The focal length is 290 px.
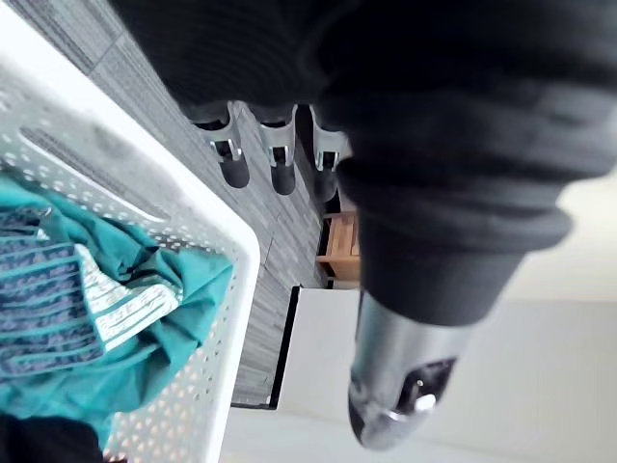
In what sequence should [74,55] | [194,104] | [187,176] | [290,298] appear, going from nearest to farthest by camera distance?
[194,104] < [187,176] < [74,55] < [290,298]

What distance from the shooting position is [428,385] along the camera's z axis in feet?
0.241

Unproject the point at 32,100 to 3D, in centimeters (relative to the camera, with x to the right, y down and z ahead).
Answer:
(-11.8, -5.9, 12.0)

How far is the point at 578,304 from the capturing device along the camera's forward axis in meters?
1.239

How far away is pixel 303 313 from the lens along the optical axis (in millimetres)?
1616

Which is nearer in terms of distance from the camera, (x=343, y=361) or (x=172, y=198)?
(x=172, y=198)

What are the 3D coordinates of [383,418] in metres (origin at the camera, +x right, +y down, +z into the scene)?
(0.018, 0.047, 0.079)

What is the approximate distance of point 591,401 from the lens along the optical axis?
1.083m

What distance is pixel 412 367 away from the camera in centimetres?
6.8

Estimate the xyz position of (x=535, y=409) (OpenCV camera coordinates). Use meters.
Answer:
(0.851, 0.645, 1.129)

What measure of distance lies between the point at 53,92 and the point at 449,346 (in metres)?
0.171

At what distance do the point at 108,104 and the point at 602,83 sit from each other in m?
0.176

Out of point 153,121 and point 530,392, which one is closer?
point 153,121

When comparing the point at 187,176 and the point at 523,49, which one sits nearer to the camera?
the point at 523,49

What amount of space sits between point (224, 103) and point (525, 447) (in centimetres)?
151.7

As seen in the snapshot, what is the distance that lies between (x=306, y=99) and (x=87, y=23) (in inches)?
34.74

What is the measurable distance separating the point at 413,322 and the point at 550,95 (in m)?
0.044

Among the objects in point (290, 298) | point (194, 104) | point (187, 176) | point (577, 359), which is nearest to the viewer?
point (194, 104)

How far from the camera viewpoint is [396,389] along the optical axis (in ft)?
0.241

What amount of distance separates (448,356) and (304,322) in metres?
1.578

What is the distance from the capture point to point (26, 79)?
0.369ft

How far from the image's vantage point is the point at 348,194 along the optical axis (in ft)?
0.206

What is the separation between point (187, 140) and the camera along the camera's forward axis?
927 millimetres
